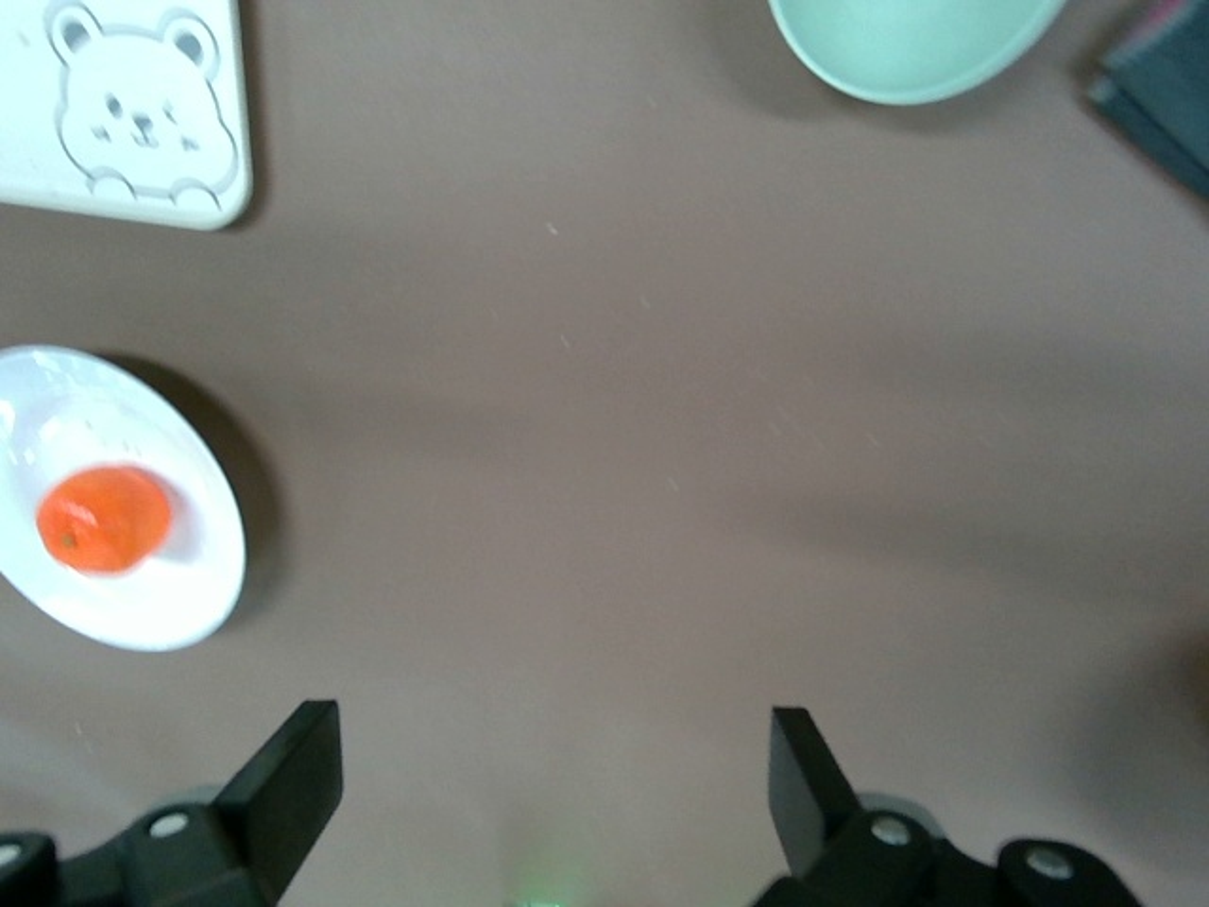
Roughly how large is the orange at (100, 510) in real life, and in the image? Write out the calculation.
Actual span: about 7.0 cm
Endpoints: (81, 472), (129, 567)
Apparent span = sqrt((129 - 81)^2 + (567 - 472)^2) = 106 px
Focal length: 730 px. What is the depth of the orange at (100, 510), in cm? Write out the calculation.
Depth = focal length * actual span / apparent span = 730 * 7.0 / 106 = 48.2 cm
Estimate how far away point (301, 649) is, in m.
0.556
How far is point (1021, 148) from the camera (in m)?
0.352
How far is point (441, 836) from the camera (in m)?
0.604
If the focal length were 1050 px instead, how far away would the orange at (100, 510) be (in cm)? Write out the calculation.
Depth = focal length * actual span / apparent span = 1050 * 7.0 / 106 = 69.3 cm
